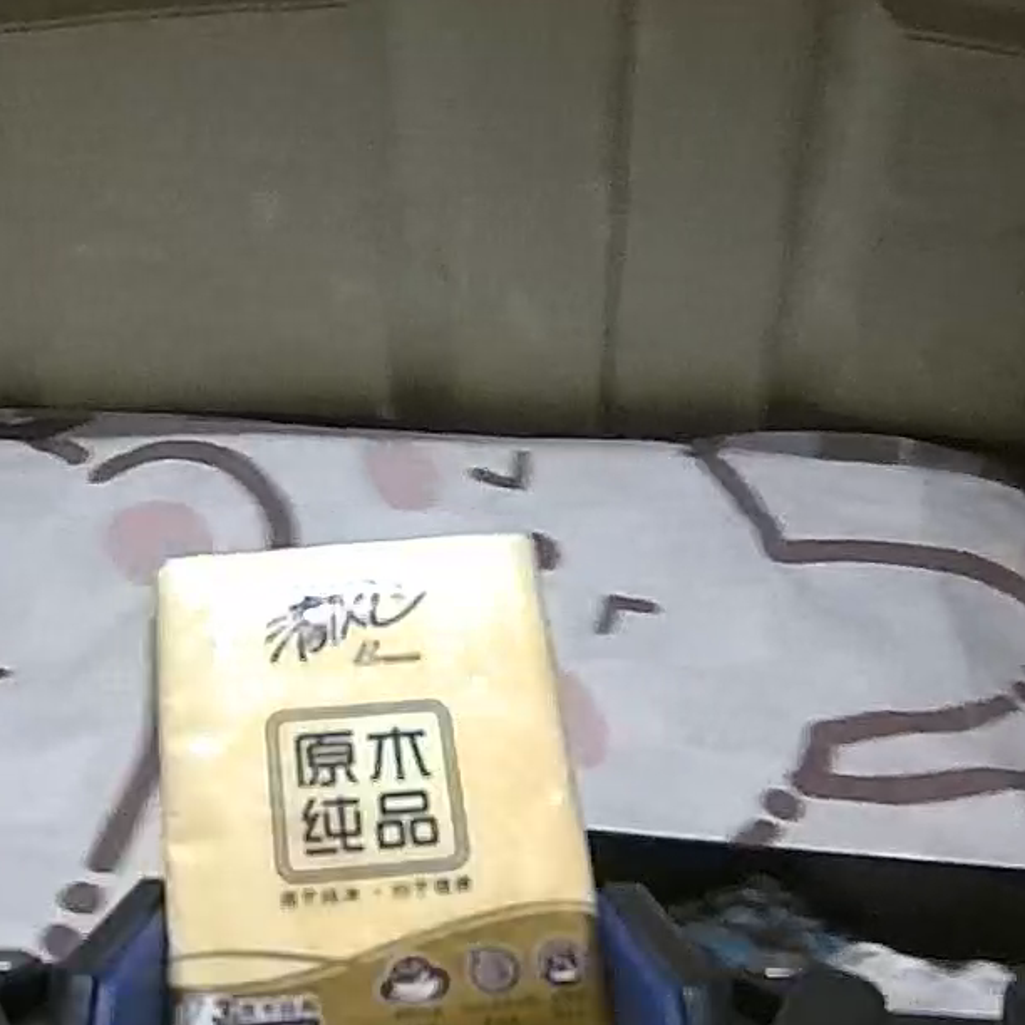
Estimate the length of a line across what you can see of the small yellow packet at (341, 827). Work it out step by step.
Physical size ≈ 4.9 cm
Endpoints: (164, 842), (577, 808)
Size in pixels = sqrt((577 - 164)^2 + (842 - 808)^2) = 414 px
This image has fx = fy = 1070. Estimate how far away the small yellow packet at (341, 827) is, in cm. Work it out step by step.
Depth = focal length * physical size / size in pixels = 1070 * 4.9 / 414 = 12.7 cm
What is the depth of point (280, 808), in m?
0.123
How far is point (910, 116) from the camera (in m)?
0.362
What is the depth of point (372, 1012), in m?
0.112
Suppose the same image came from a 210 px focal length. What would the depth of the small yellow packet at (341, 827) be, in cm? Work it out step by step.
Depth = focal length * physical size / size in pixels = 210 * 4.9 / 414 = 2.5 cm
